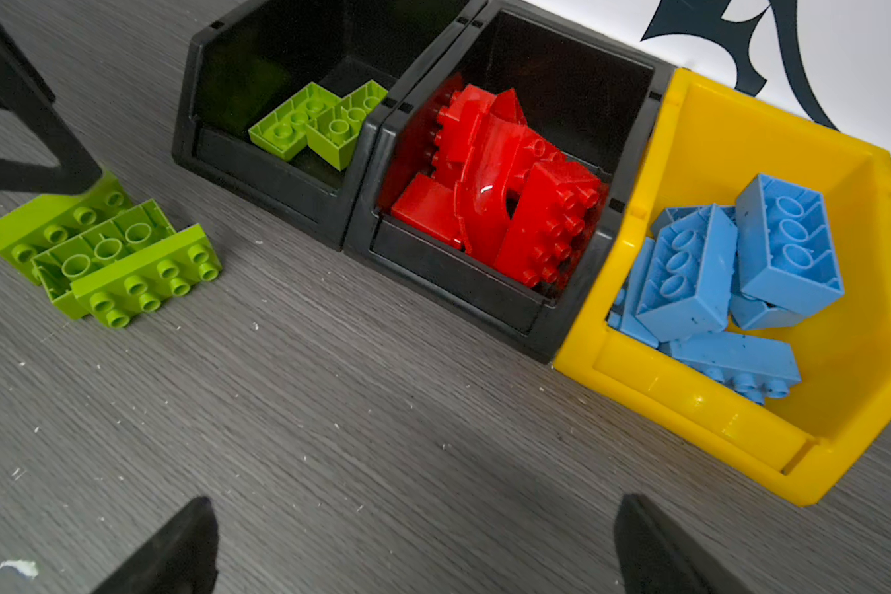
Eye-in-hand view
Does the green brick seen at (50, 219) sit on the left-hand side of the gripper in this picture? yep
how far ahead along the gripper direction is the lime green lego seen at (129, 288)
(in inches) ~5.1 inches
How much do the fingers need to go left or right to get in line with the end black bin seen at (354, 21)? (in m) left by 0.062 meters
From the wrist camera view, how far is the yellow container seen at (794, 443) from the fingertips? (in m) ~0.177 meters
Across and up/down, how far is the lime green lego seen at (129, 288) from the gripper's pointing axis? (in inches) left by 6.0 inches, then down by 0.9 inches
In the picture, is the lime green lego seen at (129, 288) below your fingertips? nope
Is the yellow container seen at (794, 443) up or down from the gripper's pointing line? down
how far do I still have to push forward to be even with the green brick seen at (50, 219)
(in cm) ~15.1 centimeters
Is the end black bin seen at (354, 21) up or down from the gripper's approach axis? up
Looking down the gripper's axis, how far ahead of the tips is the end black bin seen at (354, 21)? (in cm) ~32.5 centimeters
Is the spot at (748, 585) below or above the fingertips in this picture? below
